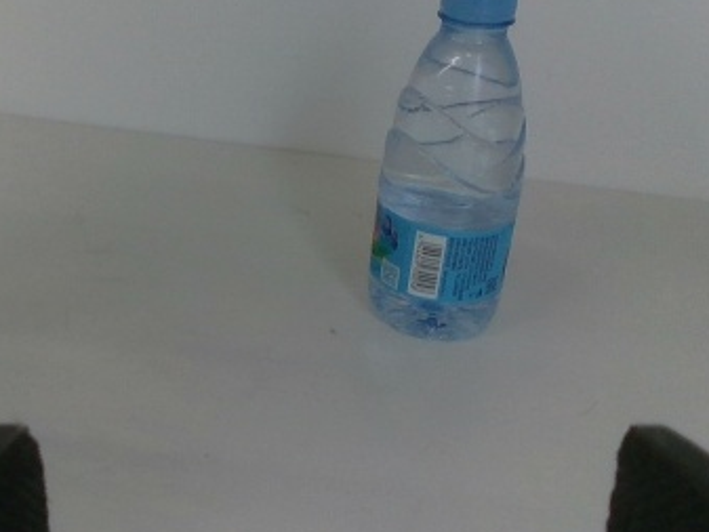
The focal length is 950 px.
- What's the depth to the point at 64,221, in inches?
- The depth is 21.1 inches.
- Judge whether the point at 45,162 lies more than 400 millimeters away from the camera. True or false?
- true
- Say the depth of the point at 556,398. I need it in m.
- Around 0.442 meters.
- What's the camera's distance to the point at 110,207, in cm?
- About 56.0 centimeters.
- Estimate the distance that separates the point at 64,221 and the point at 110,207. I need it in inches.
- 1.3 inches
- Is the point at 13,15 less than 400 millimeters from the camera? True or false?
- false
